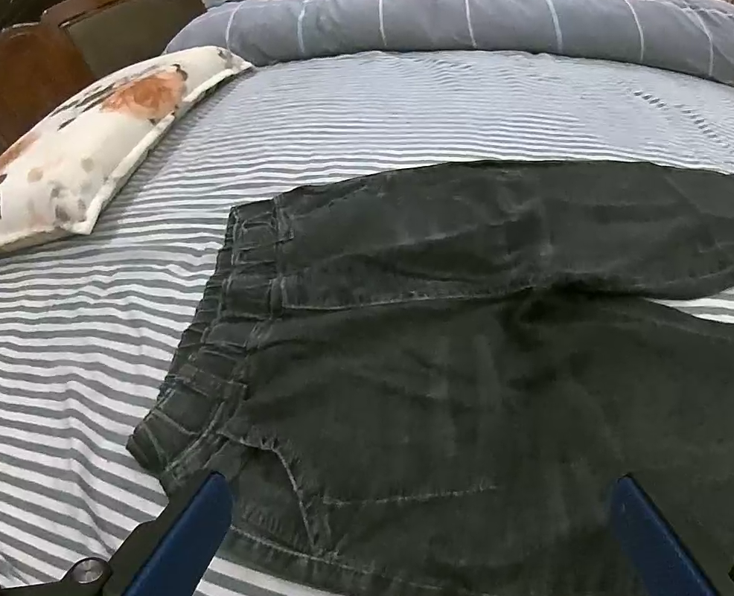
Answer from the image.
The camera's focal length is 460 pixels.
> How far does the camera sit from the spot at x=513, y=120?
Roughly 0.583 metres
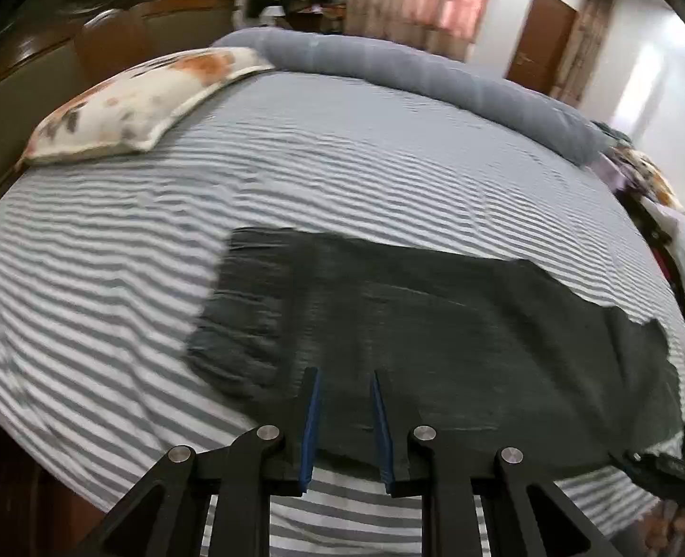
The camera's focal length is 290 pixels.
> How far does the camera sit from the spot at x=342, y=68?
Roughly 0.759 metres
